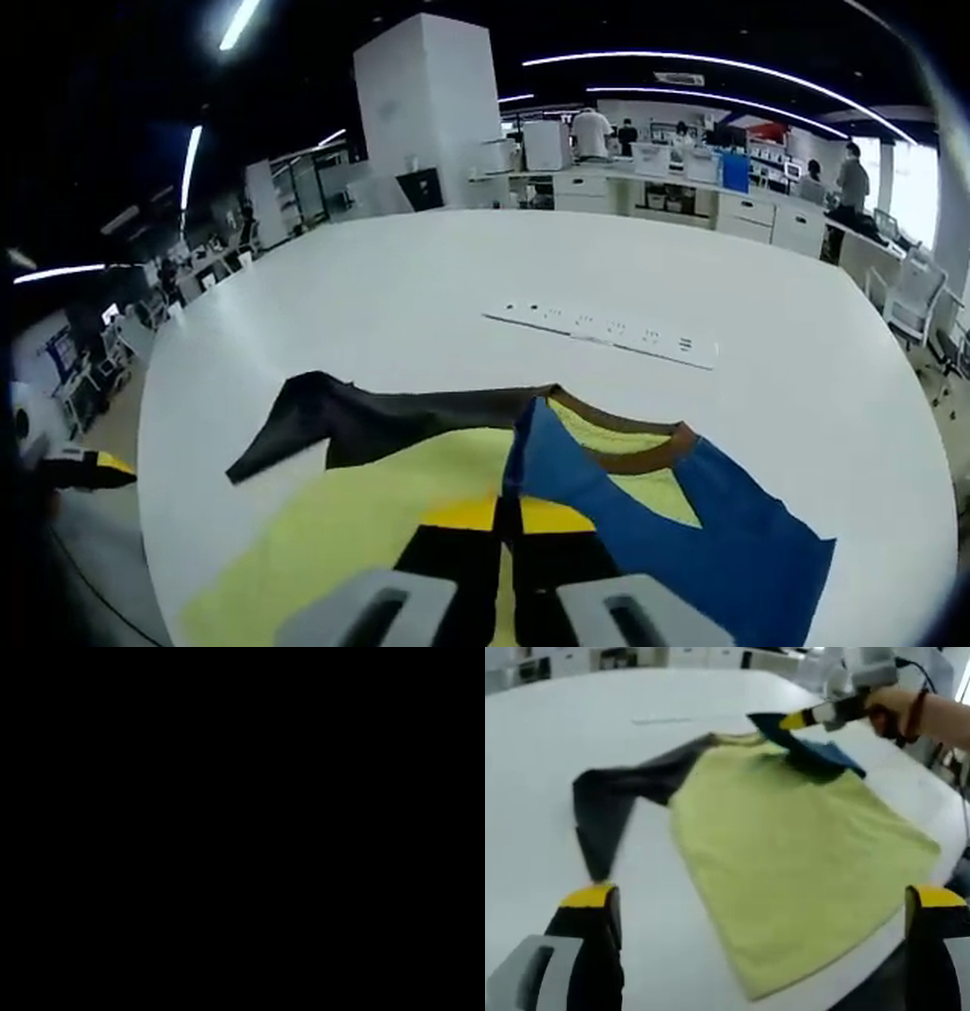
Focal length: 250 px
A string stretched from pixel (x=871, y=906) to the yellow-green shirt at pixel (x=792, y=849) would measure 121 millimeters.
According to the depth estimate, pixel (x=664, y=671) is 844 millimeters from the camera.
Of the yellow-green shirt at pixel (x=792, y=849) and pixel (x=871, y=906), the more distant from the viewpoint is the yellow-green shirt at pixel (x=792, y=849).
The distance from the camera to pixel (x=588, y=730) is 440 millimeters.
